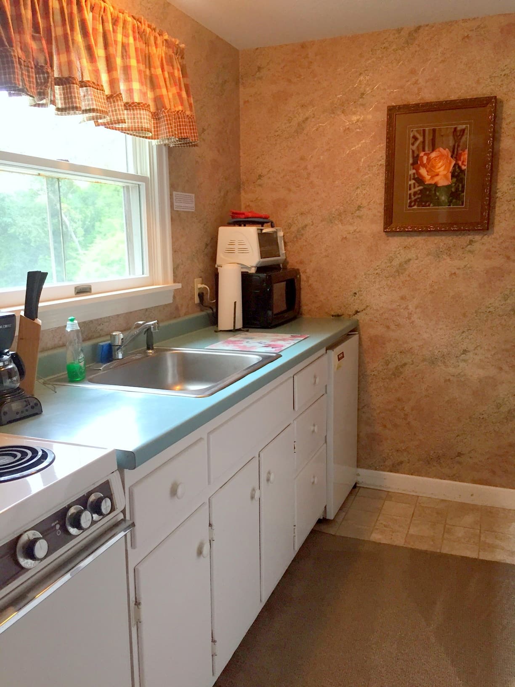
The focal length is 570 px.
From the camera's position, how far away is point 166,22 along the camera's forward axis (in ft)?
7.70

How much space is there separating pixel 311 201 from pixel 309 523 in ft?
5.38

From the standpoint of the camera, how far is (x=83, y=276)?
83.0 inches

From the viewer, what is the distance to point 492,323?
2.76 meters

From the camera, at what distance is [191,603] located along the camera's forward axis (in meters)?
1.45

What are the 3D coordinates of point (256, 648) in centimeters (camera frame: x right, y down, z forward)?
(0, 103, 192)

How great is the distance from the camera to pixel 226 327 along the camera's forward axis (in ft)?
8.73

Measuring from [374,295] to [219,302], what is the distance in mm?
844

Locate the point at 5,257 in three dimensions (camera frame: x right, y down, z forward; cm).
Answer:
(-79, -27, 177)

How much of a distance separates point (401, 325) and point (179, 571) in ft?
6.30

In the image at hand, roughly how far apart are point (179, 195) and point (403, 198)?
111cm

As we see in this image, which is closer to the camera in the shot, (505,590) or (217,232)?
(505,590)

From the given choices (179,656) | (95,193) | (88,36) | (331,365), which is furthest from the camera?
(331,365)

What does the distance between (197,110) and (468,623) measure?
2405mm

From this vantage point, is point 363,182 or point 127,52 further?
point 363,182

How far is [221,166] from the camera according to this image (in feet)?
9.56

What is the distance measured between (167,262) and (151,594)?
1544mm

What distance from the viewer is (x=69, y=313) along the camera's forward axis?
191cm

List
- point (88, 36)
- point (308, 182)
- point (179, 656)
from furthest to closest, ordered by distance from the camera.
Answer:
point (308, 182) → point (88, 36) → point (179, 656)

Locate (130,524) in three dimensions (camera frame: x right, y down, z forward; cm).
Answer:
(-26, 38, 118)

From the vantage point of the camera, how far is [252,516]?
182 cm

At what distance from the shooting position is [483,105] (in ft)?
8.51
